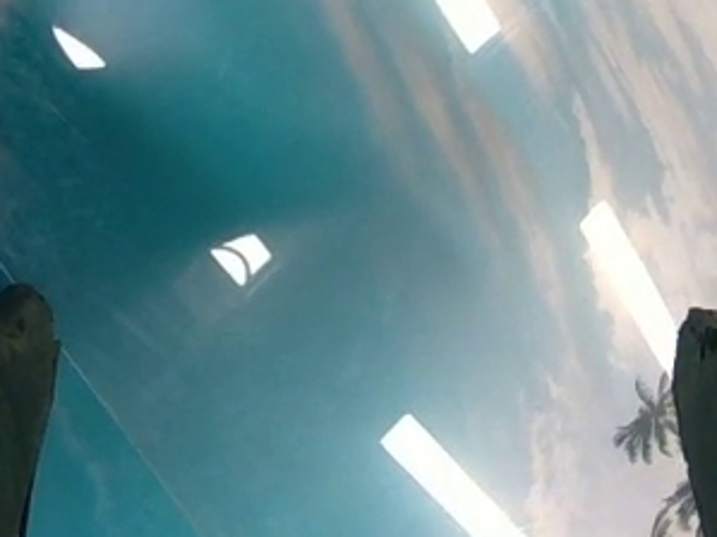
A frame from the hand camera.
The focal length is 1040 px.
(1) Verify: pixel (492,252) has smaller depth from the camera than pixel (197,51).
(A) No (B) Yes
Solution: (A)
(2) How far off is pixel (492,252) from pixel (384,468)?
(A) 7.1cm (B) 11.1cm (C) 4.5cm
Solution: (C)
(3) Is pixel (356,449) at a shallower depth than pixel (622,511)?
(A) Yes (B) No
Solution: (A)
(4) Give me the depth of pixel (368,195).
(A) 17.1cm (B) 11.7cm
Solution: (A)
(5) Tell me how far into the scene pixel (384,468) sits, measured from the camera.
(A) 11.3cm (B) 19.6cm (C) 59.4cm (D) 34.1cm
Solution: (B)
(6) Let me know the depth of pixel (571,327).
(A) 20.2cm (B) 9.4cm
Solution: (A)
